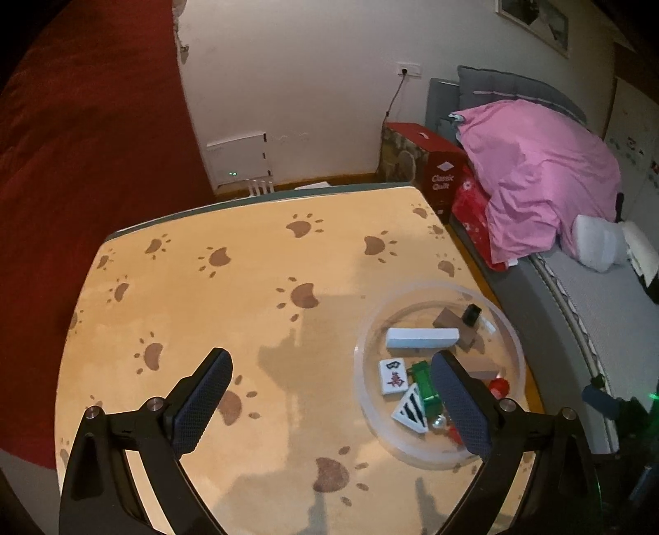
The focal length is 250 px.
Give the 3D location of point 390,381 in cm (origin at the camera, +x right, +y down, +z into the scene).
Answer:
(6.6, 11.3, 26.2)

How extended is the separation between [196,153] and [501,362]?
174.0 cm

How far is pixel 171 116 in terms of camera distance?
2.927 feet

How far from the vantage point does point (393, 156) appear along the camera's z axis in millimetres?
1409

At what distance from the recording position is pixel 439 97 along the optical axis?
123.2cm

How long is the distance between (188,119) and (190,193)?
1.619 ft

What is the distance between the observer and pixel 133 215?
0.64m

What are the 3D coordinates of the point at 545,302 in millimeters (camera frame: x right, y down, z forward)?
(922, 98, 795)

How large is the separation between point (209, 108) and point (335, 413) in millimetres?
1683

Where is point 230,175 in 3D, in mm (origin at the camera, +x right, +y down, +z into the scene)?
(-694, -727, 1565)

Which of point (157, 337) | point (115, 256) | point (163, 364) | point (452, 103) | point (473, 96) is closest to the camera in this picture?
point (163, 364)

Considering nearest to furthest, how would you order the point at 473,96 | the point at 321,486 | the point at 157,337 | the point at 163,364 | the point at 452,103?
the point at 321,486, the point at 163,364, the point at 157,337, the point at 473,96, the point at 452,103

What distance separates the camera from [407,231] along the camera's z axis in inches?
16.93

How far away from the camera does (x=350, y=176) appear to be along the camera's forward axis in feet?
5.74

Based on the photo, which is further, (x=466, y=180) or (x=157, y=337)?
(x=466, y=180)

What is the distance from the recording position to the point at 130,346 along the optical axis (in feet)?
0.97

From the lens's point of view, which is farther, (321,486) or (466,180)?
(466,180)

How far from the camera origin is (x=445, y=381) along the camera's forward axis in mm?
94

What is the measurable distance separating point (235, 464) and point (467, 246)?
1.51m

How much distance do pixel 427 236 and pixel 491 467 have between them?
1.385 ft

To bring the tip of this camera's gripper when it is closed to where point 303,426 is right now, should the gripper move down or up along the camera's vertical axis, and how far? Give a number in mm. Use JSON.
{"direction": "down", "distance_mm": 130}

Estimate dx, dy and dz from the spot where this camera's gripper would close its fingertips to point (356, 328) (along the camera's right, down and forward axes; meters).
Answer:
(0.034, 0.029, 0.194)

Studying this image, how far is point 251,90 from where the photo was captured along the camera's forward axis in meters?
1.16

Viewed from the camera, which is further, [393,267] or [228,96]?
[228,96]

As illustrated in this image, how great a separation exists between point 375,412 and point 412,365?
7.1 centimetres

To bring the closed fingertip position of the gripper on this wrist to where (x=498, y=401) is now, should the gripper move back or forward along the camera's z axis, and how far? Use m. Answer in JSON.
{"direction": "back", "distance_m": 0.064}

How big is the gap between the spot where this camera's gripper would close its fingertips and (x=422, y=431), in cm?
18.4
